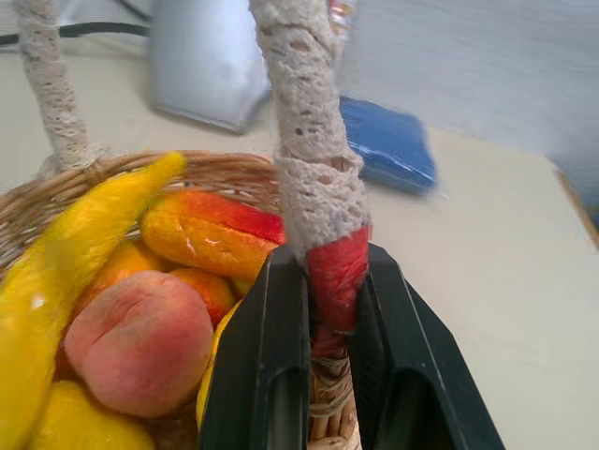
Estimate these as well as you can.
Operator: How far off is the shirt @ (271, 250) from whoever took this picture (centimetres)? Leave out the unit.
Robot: no shirt visible
Operator: Where along the depth axis is the spot at pixel (62, 381), counting from the camera (centimetres)? Leave out the unit.
Robot: 16.3
Operator: Point to the handle, then give the depth in centimetres.
Robot: (337, 272), 6.9 centimetres
